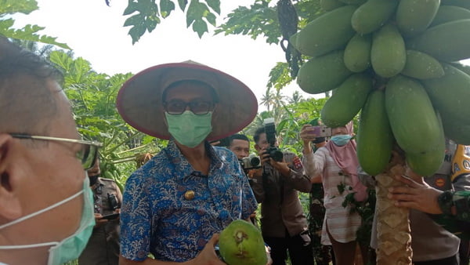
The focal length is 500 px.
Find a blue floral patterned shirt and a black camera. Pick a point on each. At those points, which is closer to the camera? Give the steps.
Blue floral patterned shirt: pixel (180, 212), depth: about 160.1 cm
Black camera: pixel (272, 140), depth: about 276.1 cm
Compare the depths: 160.1 < 276.1
Answer: blue floral patterned shirt
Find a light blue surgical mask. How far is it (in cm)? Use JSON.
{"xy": [189, 127], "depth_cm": 175.0}
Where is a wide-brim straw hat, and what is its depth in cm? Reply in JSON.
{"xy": [164, 75], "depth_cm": 182.2}
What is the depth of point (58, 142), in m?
1.216
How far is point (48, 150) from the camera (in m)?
1.196
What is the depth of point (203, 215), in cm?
161.7
